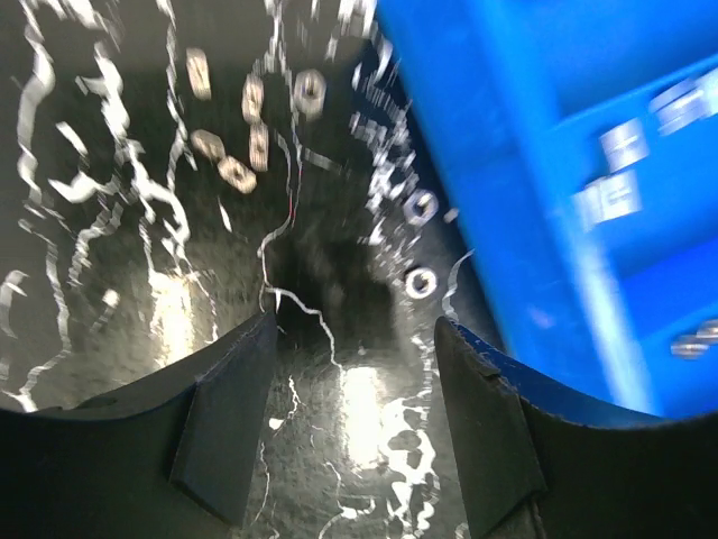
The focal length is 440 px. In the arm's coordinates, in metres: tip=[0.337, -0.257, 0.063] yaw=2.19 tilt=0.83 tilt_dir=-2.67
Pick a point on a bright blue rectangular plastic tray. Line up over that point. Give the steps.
Bright blue rectangular plastic tray: pixel (517, 83)
Spot straight below the gripper: (338, 310)
Error right in the picture ~ 0.038 m
Error up in the picture ~ 0.072 m
Picture right, in the arm's axes = (cos(yaw), sin(yaw)) = (cos(2.19), sin(2.19)) = (-0.580, 0.814)
Picture up, in the arm's axes = (-sin(yaw), cos(yaw)) = (-0.814, -0.580)
Move = error right * picture right + error up * picture up = 0.038 * (-0.580, 0.814) + 0.072 * (-0.814, -0.580) = (-0.081, -0.011) m
New position = tip + move = (0.337, -0.257) + (-0.081, -0.011) = (0.256, -0.268) m
Distance to move = sqrt((-0.081)**2 + (-0.011)**2) = 0.082 m
Lined up to begin with (within 0.02 m)? 0.082 >= 0.02, so no
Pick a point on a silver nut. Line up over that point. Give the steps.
Silver nut: pixel (422, 204)
Spot straight below the gripper: (338, 310)
Error right in the picture ~ 0.038 m
Error up in the picture ~ 0.049 m
Picture right, in the arm's axes = (cos(yaw), sin(yaw)) = (cos(2.19), sin(2.19)) = (-0.580, 0.814)
Picture up, in the arm's axes = (-sin(yaw), cos(yaw)) = (-0.814, -0.580)
Move = error right * picture right + error up * picture up = 0.038 * (-0.580, 0.814) + 0.049 * (-0.814, -0.580) = (-0.062, 0.003) m
New position = tip + move = (0.337, -0.257) + (-0.062, 0.003) = (0.275, -0.254) m
Distance to move = sqrt((-0.062)**2 + 0.003**2) = 0.062 m
Lined up to begin with (within 0.02 m)? 0.062 >= 0.02, so no
